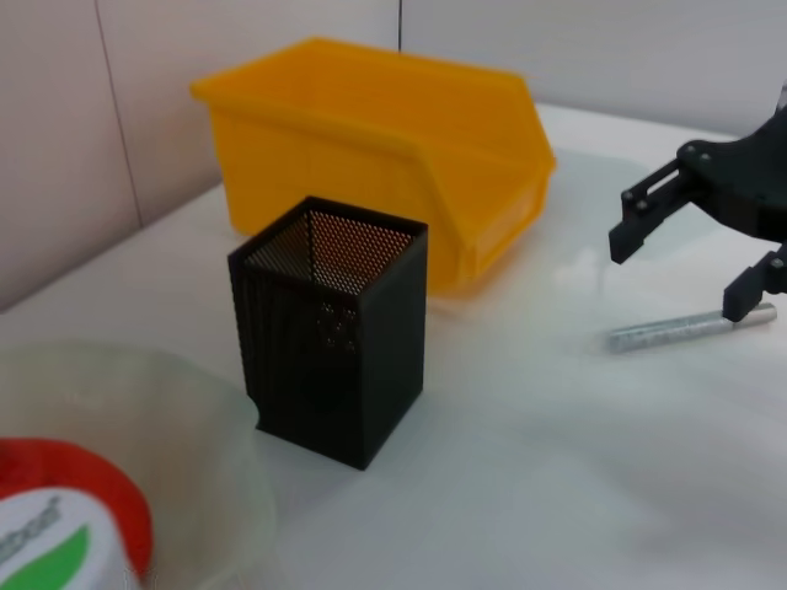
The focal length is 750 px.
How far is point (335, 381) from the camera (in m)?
0.353
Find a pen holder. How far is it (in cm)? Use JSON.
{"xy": [342, 320], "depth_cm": 32.9}
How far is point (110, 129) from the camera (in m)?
0.554
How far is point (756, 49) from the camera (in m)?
0.710
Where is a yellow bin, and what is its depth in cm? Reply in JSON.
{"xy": [424, 165], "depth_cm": 43.2}
